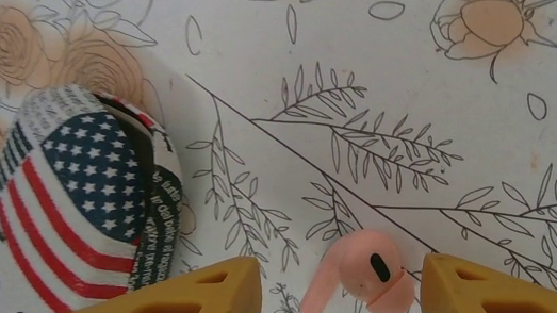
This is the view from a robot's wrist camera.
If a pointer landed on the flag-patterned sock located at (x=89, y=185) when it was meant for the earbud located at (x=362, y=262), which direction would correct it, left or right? Right.
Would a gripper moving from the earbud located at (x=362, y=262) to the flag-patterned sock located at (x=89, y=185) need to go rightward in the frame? No.
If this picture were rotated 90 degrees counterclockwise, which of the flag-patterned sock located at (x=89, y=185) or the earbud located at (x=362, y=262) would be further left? The flag-patterned sock.
